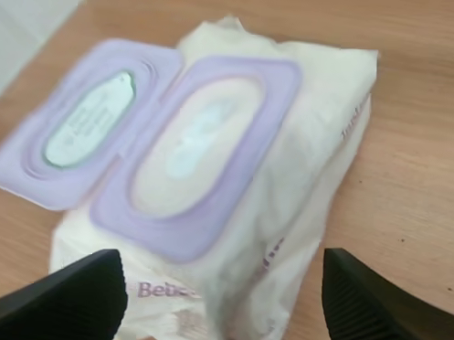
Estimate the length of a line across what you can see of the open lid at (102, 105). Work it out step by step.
True size ≈ 11.0 cm
Endpoints: (20, 195), (158, 46)
Apparent size = sqrt((158 - 20)^2 + (195 - 46)^2) = 203 px
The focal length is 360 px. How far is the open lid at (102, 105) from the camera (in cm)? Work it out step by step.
Depth = focal length * true size / apparent size = 360 * 11.0 / 203 = 19.5 cm
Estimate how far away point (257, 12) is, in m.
0.309
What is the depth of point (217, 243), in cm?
14.0
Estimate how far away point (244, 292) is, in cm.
14.8
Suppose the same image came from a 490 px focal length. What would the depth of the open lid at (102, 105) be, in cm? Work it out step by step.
Depth = focal length * true size / apparent size = 490 * 11.0 / 203 = 26.6 cm
